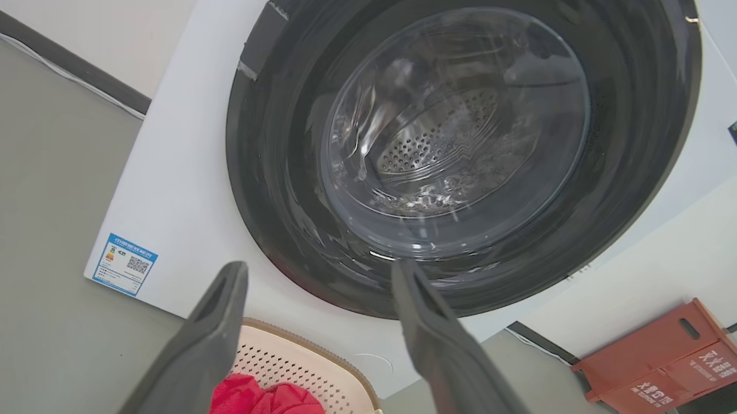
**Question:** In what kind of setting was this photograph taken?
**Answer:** Indoors, on a grey floor

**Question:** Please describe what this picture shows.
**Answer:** A tilted view shows a white front-loading washing machine with a round black-rimmed door, a perforated basket holding red fabric, a red box with white writing, and two dark gripper fingers in the foreground.

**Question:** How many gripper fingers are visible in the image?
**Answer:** Two gripper fingers are visible.

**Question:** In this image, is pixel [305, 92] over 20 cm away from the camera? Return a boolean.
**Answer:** true

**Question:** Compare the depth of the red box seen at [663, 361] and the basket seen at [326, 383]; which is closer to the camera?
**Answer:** the basket

